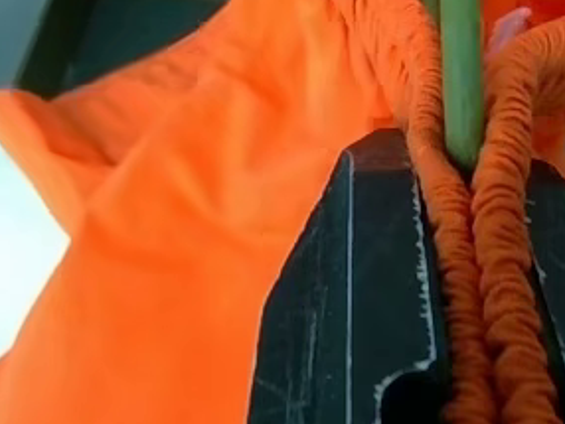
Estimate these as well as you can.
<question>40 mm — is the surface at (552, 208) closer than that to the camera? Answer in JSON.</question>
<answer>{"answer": false}</answer>
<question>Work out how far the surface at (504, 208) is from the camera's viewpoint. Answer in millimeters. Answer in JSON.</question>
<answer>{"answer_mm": 68}</answer>
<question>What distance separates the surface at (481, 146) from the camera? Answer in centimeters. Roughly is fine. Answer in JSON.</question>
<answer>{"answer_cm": 7}</answer>
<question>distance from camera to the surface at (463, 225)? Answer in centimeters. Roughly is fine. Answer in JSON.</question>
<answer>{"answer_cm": 7}</answer>
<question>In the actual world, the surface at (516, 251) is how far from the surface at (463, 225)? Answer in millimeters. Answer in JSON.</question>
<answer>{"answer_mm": 5}</answer>
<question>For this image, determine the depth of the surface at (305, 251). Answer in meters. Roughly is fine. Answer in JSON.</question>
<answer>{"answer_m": 0.07}</answer>
